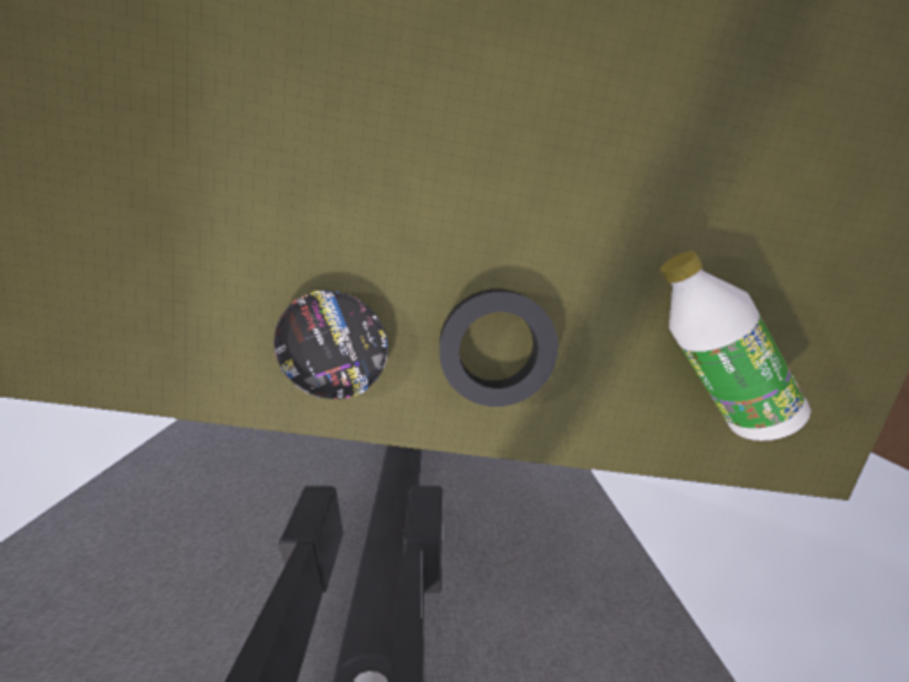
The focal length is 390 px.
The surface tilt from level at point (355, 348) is 0°.
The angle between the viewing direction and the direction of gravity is 15°.
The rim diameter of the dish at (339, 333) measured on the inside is 10.4 cm.
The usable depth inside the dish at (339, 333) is 1.3 cm.
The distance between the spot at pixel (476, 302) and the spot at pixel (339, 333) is 13.6 cm.
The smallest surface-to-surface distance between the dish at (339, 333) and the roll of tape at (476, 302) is 4.9 cm.
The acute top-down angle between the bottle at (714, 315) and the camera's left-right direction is 53°.
